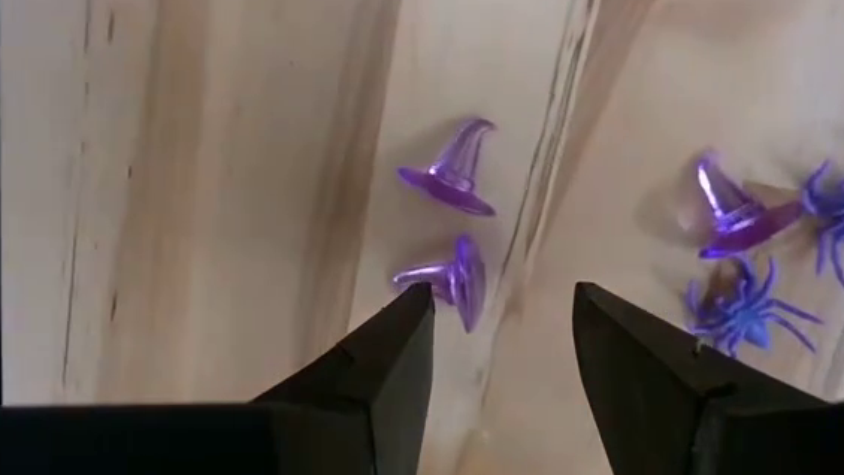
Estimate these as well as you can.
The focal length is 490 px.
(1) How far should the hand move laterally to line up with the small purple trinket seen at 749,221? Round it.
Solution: right: 6 cm
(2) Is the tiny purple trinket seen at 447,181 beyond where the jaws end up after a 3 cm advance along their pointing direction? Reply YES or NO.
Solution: NO
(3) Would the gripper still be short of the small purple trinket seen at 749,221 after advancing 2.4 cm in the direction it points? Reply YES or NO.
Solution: NO
